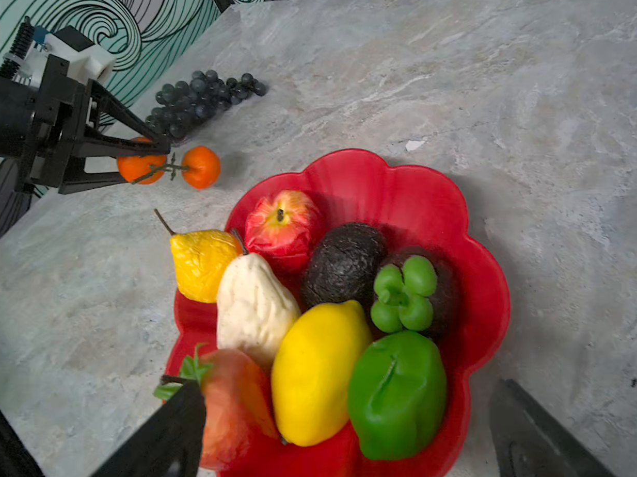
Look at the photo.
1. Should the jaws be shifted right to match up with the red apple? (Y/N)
N
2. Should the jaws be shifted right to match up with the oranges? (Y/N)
N
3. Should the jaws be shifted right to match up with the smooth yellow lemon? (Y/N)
N
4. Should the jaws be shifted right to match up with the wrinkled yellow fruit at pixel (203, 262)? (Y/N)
N
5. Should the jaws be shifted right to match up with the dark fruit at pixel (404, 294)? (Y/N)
Y
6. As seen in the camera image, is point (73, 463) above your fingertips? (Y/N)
N
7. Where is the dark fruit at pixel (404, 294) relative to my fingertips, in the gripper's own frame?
right by 3.9 cm, down by 6.0 cm and forward by 10.8 cm
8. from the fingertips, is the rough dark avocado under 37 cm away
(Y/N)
Y
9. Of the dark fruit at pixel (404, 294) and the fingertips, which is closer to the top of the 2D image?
the dark fruit at pixel (404, 294)
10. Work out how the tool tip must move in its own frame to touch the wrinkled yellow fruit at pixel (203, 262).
left by 10.5 cm, down by 7.1 cm and forward by 15.5 cm
